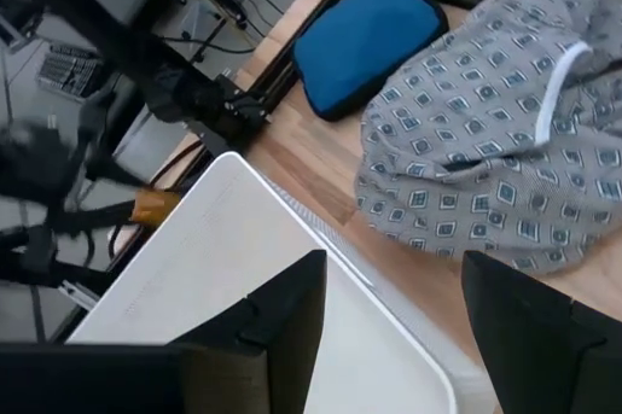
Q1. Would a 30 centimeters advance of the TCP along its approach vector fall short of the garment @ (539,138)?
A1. No.

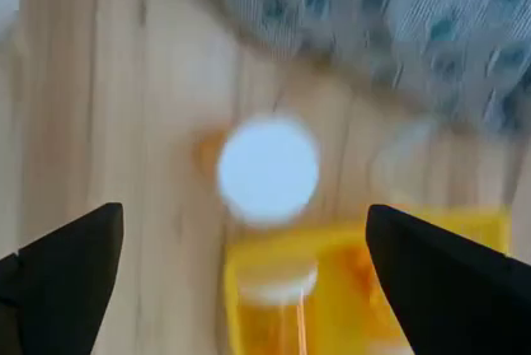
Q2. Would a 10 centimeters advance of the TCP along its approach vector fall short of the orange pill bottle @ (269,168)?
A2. No.

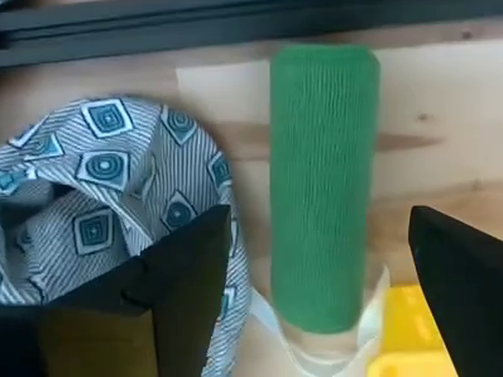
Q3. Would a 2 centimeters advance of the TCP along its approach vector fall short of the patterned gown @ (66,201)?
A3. Yes.

